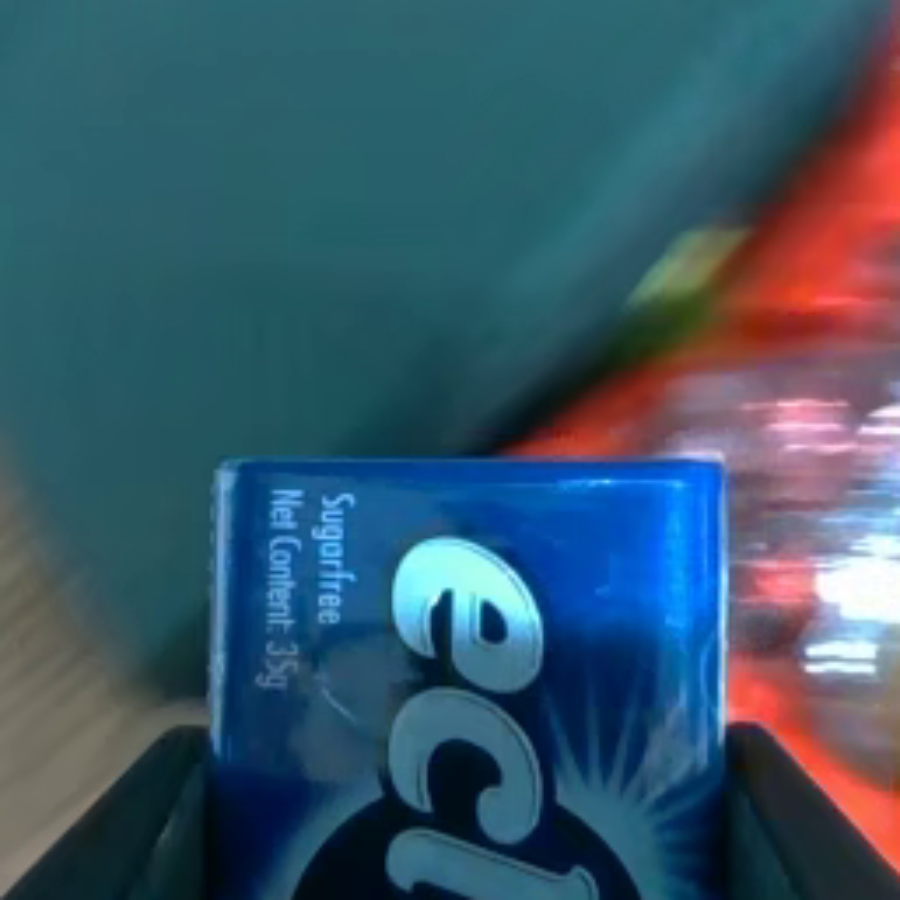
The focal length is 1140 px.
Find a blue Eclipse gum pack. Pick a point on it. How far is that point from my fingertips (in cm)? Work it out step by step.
Where the fingertips would meet: pixel (439, 789), depth ≈ 9.5 cm
Blue Eclipse gum pack: pixel (467, 600), depth ≈ 7.8 cm
Ahead = object depth − fingertip depth = 7.8 − 9.5 = -1.7 cm
Right of the fingertips ≈ 0.2 cm
Down from the fingertips ≈ -1.9 cm
Distance = √(ahead² + right² + down²) = √((-1.7)² + 0.2² + (-1.9)²) = 2.6 cm
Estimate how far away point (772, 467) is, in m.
0.164
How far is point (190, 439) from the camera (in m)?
0.241
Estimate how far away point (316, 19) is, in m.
0.251
